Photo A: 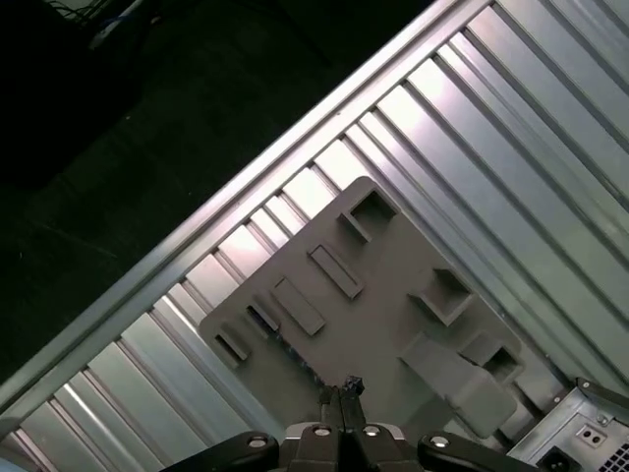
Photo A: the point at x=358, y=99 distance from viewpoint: 0.366 meters
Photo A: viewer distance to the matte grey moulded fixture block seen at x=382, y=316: 0.349 meters
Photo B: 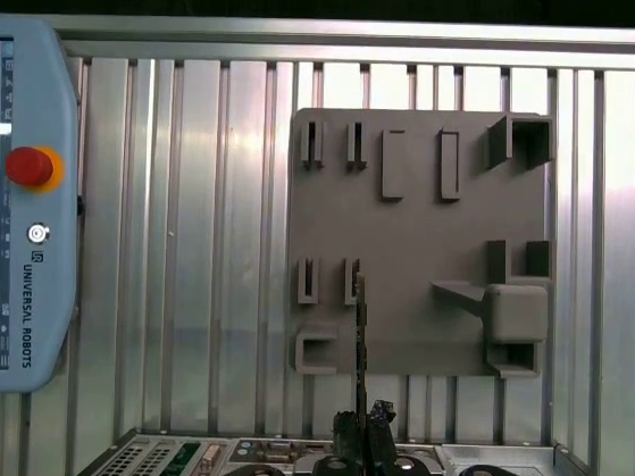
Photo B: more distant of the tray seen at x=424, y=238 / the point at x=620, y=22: The point at x=620, y=22
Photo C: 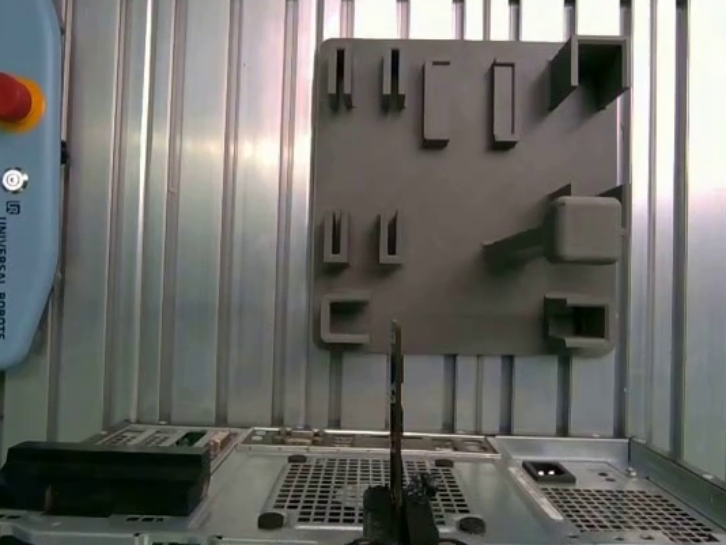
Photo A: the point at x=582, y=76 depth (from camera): 0.369 meters
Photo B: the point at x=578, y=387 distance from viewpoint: 0.360 meters
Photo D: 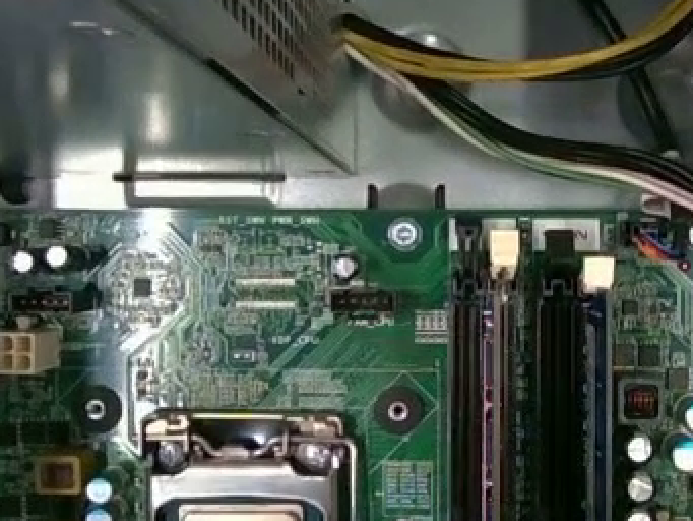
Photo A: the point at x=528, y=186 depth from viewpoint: 0.364 meters
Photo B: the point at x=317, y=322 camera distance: 0.367 meters
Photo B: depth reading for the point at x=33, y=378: 0.347 meters
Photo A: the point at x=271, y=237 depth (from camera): 0.358 meters
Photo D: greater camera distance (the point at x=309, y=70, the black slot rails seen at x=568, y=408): The black slot rails seen at x=568, y=408
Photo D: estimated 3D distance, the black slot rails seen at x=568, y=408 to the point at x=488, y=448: 0.021 meters
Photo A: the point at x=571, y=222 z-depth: 0.363 meters
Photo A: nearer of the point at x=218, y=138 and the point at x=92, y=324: The point at x=92, y=324
